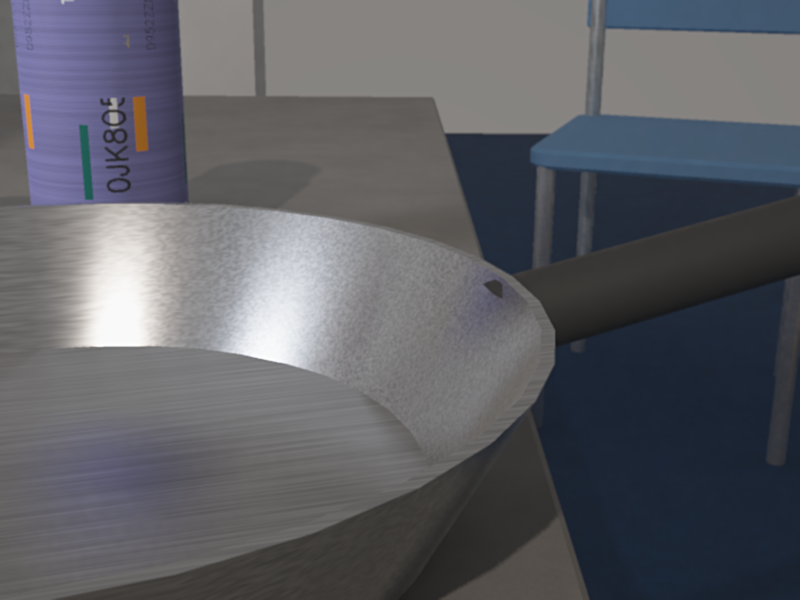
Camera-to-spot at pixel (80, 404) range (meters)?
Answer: 0.304 m
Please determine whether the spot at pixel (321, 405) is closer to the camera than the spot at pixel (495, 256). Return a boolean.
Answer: True
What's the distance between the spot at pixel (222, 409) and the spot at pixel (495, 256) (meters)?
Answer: 2.505 m
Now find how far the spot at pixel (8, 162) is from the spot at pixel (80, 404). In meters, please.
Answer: 0.416 m
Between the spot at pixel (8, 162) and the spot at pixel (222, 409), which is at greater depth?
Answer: The spot at pixel (8, 162)
